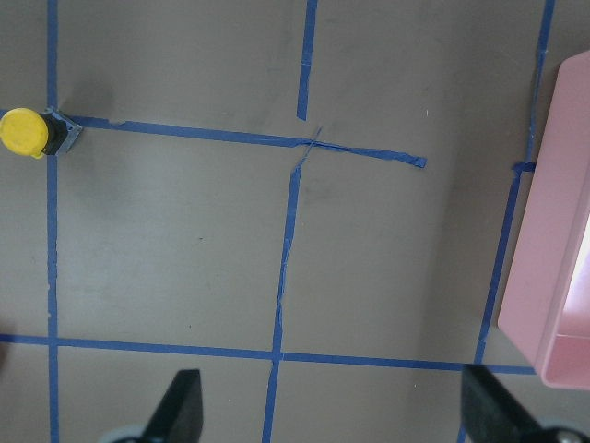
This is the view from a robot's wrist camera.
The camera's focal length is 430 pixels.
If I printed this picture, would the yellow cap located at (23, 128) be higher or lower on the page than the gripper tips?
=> Higher.
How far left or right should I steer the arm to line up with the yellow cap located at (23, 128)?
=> Left: 237 mm.
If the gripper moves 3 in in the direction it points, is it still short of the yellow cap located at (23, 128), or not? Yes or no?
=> Yes.
